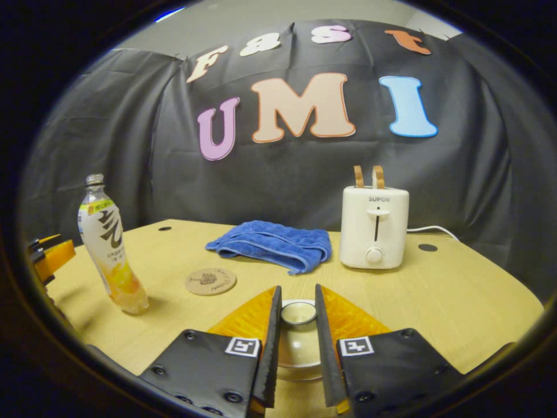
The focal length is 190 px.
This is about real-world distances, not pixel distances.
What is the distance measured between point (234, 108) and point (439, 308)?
99.1 centimetres

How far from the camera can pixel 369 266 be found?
1.030 ft

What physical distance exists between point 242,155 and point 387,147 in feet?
1.870

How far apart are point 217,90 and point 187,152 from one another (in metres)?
0.413

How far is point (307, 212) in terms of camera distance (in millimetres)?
703

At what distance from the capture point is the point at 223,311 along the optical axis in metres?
0.218

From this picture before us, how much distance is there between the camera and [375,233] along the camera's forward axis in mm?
300

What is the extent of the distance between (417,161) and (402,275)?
448 millimetres

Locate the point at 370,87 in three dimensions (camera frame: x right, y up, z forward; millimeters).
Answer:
(321, 523, 490)

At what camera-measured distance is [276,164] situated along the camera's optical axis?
27.71 inches

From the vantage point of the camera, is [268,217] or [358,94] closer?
[358,94]

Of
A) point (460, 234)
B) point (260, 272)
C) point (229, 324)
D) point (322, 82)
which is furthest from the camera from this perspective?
point (322, 82)

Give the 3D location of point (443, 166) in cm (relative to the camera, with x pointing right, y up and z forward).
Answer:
(54.1, 16.9, 42.3)

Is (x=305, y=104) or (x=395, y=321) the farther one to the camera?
(x=305, y=104)

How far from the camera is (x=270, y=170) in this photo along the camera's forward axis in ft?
2.359

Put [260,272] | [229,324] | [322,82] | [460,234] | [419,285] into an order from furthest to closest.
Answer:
[322,82] → [460,234] → [260,272] → [419,285] → [229,324]

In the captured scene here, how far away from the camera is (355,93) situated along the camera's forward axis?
0.520m

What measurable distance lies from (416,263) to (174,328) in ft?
1.528

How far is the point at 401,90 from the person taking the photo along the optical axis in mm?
437

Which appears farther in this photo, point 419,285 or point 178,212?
point 178,212

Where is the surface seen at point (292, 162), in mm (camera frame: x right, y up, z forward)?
(48, 196, 677)

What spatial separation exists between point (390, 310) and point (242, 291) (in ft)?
0.761

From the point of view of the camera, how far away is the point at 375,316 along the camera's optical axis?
18.4cm
